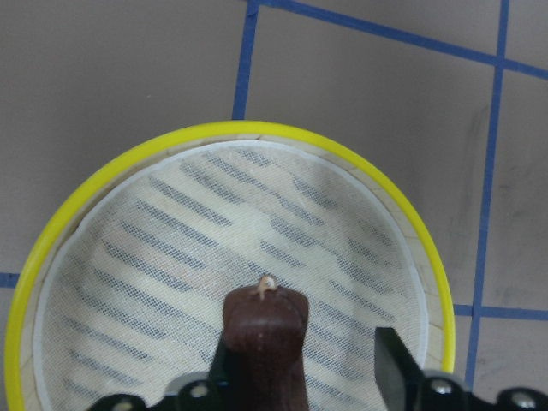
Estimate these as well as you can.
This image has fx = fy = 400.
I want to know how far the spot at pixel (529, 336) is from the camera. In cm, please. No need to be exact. The depth is 38 centimeters.
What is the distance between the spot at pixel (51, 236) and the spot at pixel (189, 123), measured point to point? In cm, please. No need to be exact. Around 15 centimeters, point to point.
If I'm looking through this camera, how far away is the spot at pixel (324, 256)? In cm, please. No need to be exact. 24 centimeters.
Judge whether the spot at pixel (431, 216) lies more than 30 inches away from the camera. no
